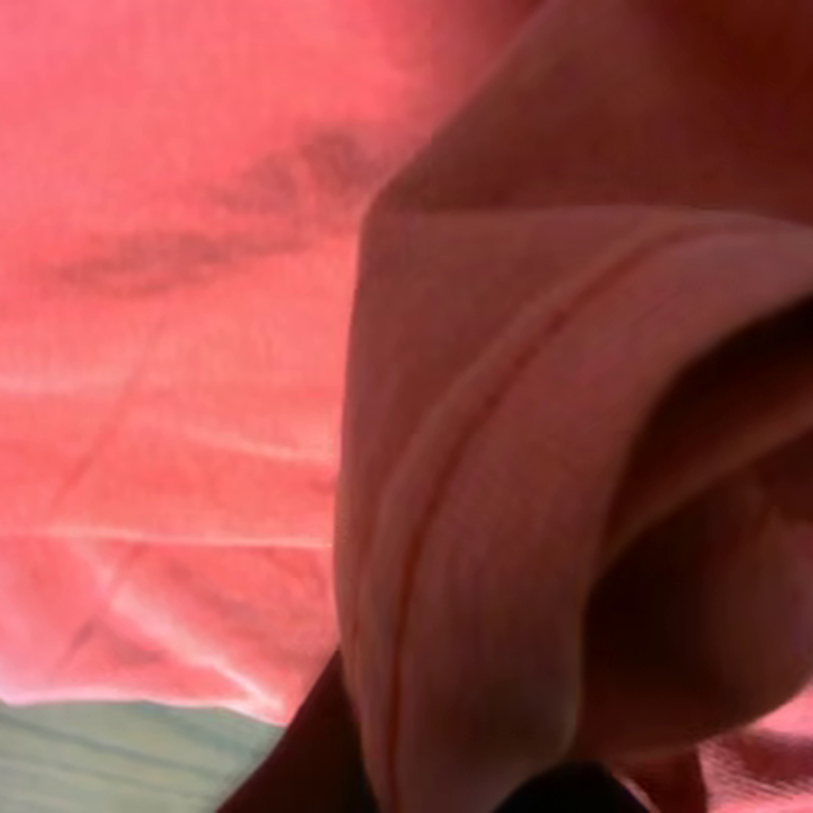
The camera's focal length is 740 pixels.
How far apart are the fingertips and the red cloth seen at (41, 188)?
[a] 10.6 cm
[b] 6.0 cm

a

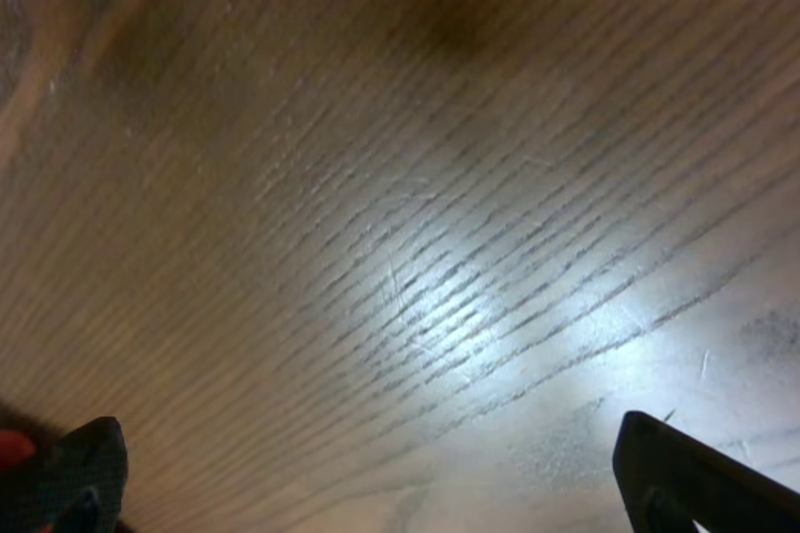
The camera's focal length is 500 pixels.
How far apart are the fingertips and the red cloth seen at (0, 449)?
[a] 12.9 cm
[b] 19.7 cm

b

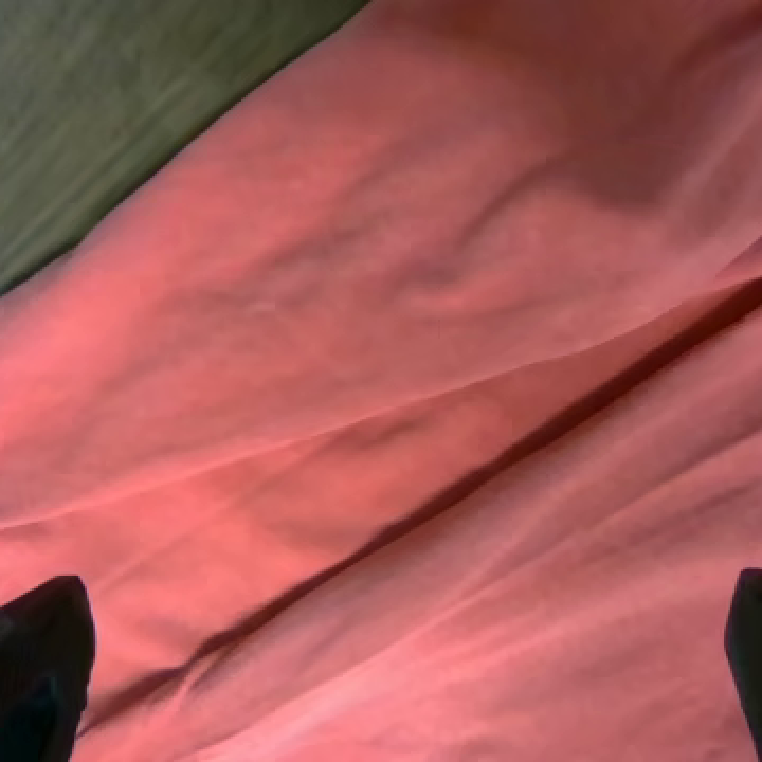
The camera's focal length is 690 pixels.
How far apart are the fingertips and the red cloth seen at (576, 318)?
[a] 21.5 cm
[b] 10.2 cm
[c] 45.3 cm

b

